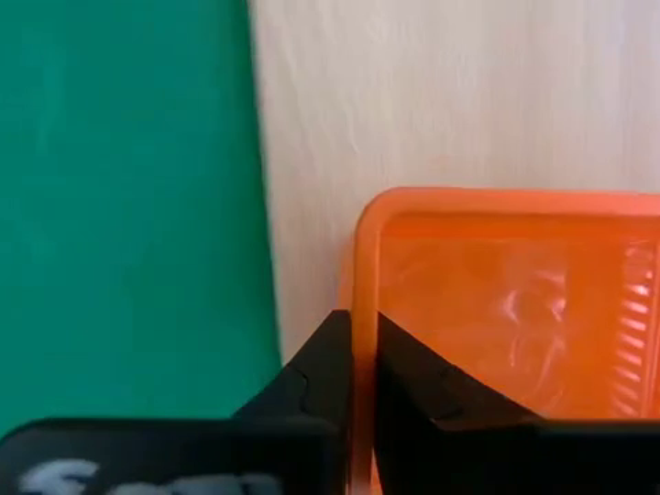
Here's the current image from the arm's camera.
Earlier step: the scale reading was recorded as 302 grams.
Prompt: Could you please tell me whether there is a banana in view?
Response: No, there is no banana in view.

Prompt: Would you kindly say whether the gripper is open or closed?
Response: Closed, or nearly so.

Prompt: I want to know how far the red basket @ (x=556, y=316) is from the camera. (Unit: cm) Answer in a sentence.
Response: From the lens, the red basket @ (x=556, y=316) is about 17.2 cm away.

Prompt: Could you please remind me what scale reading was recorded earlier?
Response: 302 grams

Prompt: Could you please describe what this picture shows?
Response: The dark jaws of a gripper are at the rim of an orange plastic container on a pale wood-look surface, with a flat green area to the left.

